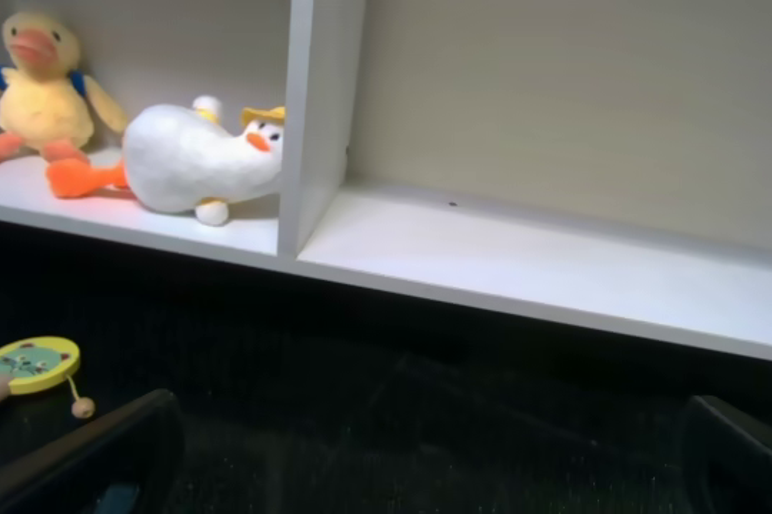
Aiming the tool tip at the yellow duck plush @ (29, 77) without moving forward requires three hundred nine millimetres left and twenty-seven millimetres up.
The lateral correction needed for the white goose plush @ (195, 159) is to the left.
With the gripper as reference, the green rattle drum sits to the left.
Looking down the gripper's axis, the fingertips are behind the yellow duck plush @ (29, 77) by three hundred twenty-one millimetres.
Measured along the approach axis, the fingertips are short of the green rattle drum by one hundred forty-seven millimetres.
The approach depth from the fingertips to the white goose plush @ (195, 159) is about two hundred thirty-one millimetres.
